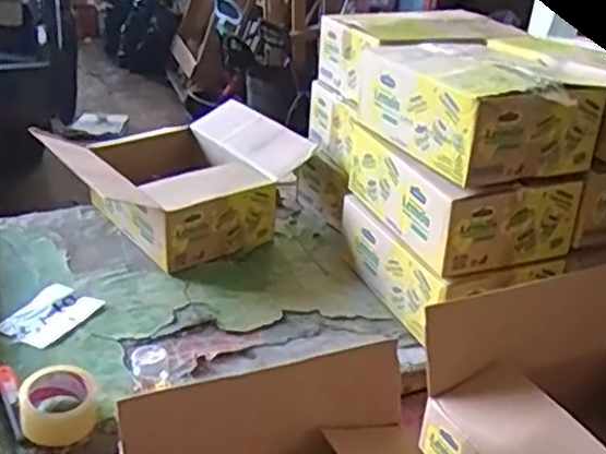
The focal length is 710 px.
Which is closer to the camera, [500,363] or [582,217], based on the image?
[500,363]

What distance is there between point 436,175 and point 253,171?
0.443 m

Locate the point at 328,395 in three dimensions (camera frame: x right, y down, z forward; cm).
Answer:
(2.9, 19.4, 81.4)

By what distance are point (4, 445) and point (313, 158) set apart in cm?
76.0

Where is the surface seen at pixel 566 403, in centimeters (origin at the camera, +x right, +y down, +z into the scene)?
(37.0, 24.8, 99.0)

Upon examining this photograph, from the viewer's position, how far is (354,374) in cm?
81.8

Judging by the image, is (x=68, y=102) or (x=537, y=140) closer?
(x=537, y=140)

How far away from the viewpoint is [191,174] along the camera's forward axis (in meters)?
1.348

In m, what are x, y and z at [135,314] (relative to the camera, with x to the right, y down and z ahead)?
(-0.273, 0.144, 1.162)

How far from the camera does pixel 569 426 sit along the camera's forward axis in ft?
2.735

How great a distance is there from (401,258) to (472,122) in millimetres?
283

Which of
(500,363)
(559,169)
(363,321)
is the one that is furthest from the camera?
(363,321)

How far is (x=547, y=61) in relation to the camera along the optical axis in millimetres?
1126

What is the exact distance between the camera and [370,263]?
4.089 ft

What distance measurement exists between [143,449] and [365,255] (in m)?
0.619

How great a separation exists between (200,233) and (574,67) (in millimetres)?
686

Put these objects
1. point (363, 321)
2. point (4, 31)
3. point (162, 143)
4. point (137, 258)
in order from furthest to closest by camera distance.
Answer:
point (4, 31)
point (162, 143)
point (137, 258)
point (363, 321)

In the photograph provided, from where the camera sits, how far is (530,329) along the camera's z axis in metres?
0.947

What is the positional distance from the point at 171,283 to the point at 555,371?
654 mm

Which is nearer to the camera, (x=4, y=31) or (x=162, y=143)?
(x=162, y=143)

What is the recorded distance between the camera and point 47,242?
1334 millimetres

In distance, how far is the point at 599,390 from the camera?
0.997 meters

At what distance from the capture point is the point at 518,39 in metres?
1.245
